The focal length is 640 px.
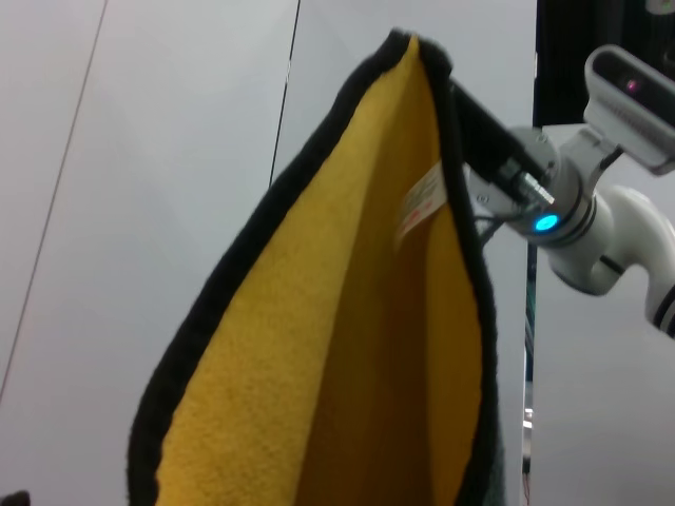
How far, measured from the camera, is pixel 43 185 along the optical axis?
62.4cm

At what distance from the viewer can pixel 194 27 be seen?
33.31 inches

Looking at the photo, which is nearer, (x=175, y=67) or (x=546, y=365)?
(x=175, y=67)

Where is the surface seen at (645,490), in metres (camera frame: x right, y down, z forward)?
(0.520, 0.388, 1.069)

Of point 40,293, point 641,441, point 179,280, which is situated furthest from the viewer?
point 641,441

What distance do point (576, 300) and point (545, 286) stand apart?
6.1 cm

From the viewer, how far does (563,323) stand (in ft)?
3.969

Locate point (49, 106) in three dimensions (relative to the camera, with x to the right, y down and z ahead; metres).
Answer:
(-0.272, -0.144, 0.627)

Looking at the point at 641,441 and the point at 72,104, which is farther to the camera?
the point at 641,441

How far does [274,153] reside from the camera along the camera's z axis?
1.032 m

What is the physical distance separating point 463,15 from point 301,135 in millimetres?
319

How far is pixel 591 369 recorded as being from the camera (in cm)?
116.7

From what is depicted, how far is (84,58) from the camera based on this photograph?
2.197ft

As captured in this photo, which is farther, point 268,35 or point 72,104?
point 268,35

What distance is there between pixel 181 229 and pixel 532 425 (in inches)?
28.68

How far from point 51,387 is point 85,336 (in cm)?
6.3

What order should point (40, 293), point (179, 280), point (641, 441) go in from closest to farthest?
point (40, 293)
point (179, 280)
point (641, 441)

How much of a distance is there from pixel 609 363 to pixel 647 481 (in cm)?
20.4

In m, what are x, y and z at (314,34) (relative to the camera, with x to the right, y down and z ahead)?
(-0.026, -0.374, 1.089)

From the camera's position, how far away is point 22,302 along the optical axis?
23.74 inches

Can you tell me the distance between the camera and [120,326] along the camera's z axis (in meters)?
0.723

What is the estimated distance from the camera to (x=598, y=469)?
1.102 m

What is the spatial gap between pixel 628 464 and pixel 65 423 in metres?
0.903
